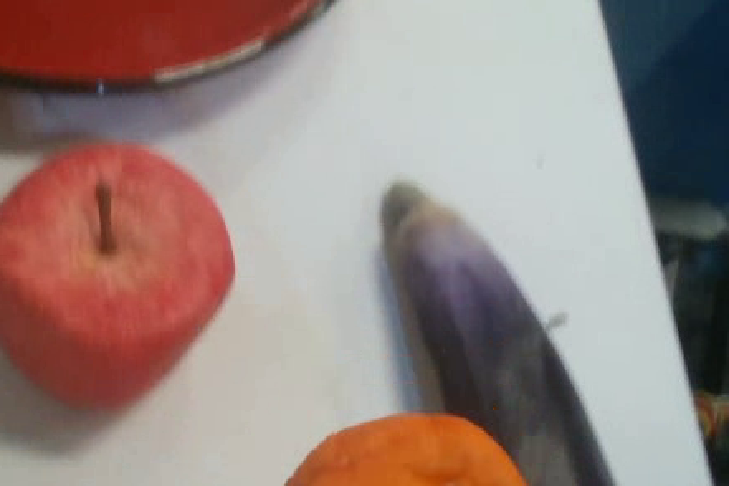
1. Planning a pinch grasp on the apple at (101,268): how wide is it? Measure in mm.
around 62 millimeters
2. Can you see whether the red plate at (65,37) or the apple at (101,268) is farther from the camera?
the red plate
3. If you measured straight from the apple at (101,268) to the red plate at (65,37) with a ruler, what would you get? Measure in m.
around 0.12 meters
